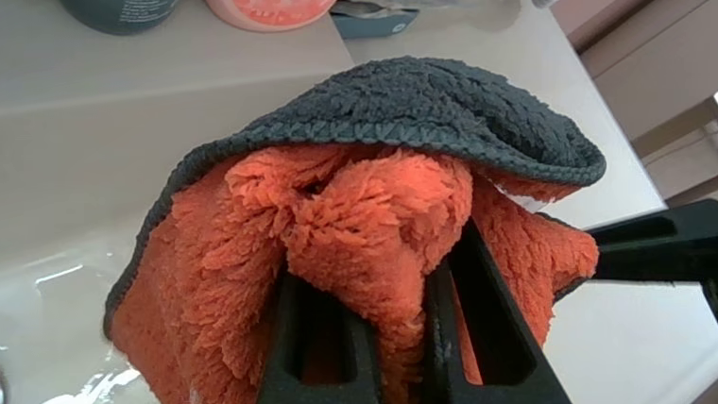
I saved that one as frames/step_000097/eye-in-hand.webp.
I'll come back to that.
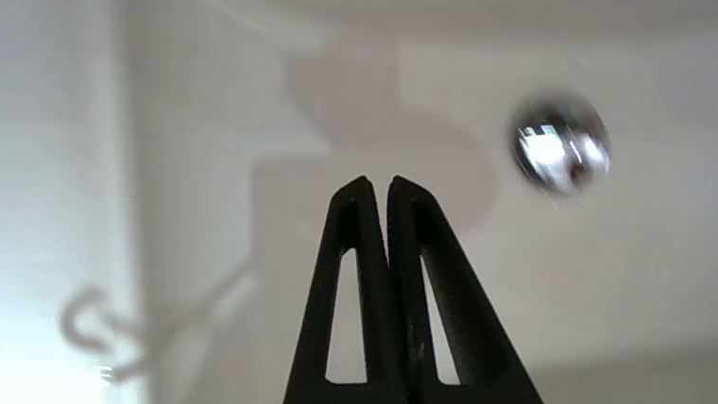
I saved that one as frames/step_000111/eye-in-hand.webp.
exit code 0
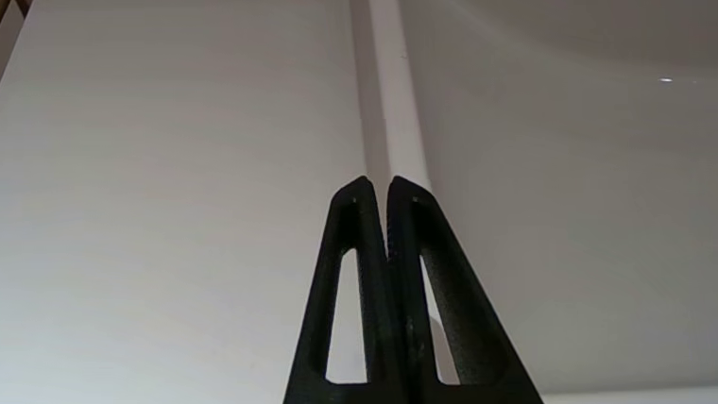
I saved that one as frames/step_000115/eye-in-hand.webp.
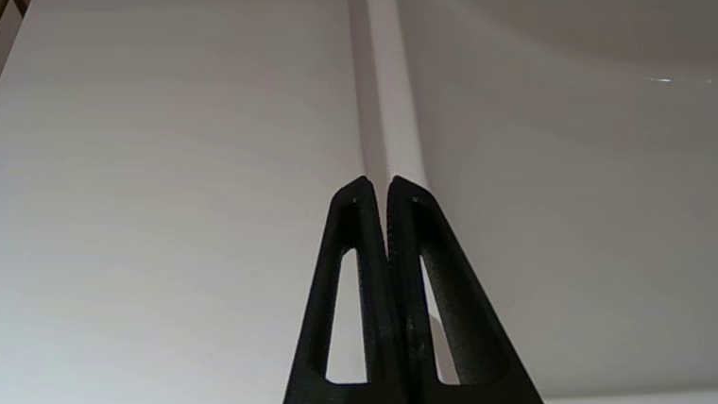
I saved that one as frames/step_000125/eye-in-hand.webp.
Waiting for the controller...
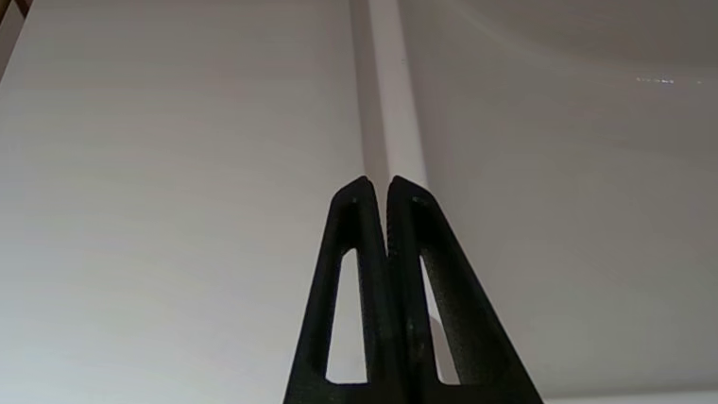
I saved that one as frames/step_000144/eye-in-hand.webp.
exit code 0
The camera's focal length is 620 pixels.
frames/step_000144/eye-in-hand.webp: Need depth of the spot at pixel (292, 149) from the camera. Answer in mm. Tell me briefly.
Depth: 361 millimetres.
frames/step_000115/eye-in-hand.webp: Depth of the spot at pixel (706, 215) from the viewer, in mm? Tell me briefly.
407 millimetres, roughly.
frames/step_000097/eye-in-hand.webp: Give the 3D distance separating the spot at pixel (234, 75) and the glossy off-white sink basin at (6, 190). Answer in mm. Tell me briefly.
approx 157 millimetres
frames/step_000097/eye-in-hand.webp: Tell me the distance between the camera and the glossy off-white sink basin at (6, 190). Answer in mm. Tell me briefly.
Roughly 361 millimetres from the viewpoint.
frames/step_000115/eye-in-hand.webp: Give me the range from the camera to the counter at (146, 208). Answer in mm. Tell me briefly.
I'd say 334 millimetres.
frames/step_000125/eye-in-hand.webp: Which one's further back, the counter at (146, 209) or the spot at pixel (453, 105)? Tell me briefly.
The spot at pixel (453, 105), it's more distant.
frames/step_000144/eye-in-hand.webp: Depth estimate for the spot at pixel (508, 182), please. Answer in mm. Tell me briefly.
Close to 396 millimetres.
